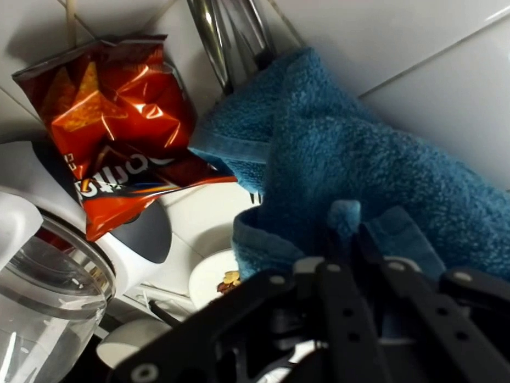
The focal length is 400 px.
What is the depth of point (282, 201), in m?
0.18
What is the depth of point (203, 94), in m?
0.28
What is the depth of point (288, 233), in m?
0.17
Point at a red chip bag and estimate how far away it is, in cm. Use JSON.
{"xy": [119, 121], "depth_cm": 26.6}
